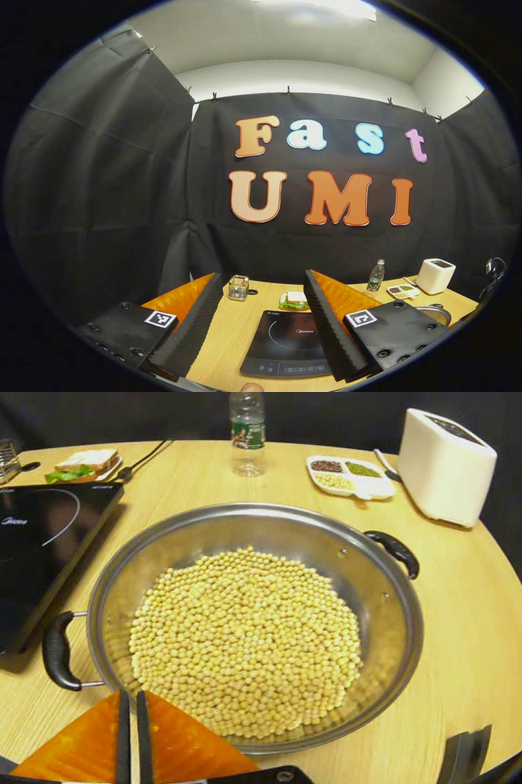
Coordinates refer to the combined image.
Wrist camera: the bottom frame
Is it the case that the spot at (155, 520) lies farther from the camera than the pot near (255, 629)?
yes
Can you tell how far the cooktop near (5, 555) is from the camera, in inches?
About 11.3 inches.
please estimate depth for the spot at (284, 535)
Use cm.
35.1 centimeters from the camera.
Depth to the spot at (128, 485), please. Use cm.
Estimated at 52.7 centimeters.
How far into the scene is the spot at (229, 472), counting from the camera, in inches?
Close to 22.9 inches.
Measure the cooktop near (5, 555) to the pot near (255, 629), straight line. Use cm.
It's about 30.2 centimeters.
